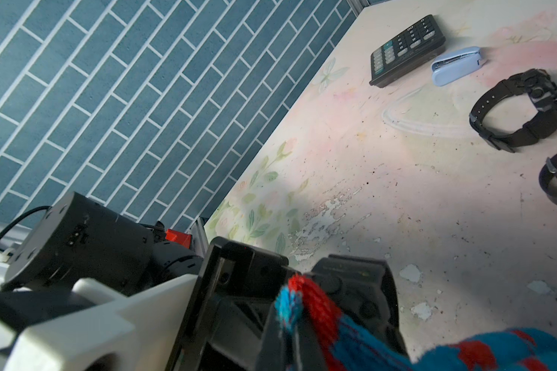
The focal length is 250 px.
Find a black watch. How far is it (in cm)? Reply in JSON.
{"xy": [533, 84], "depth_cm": 24.1}
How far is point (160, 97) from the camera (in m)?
0.599
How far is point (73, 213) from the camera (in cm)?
15.5
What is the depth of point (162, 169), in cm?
65.0
